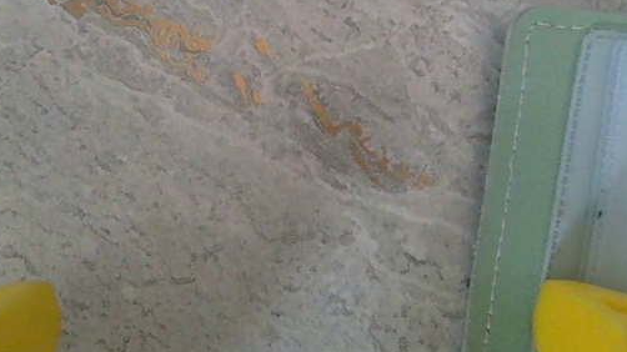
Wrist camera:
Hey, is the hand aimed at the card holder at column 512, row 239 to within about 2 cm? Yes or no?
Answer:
no
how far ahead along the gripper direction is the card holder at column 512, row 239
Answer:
0.6 cm
